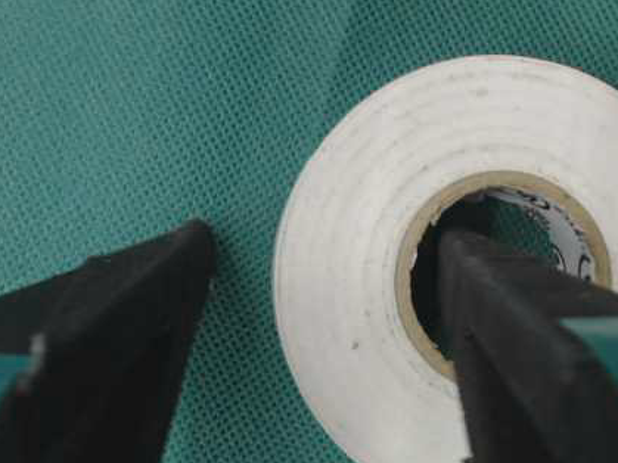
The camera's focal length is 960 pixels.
Give the 3D distance separating pixel (x=301, y=126) and pixel (x=24, y=31). -> 5.2 cm
Camera distance of pixel (x=301, y=126)? -> 17.5 cm
Tell me the distance between pixel (x=105, y=193) and pixel (x=78, y=103). -> 1.7 cm
Compute the depth of pixel (x=78, y=103) in camera coordinates. -> 17.2 cm
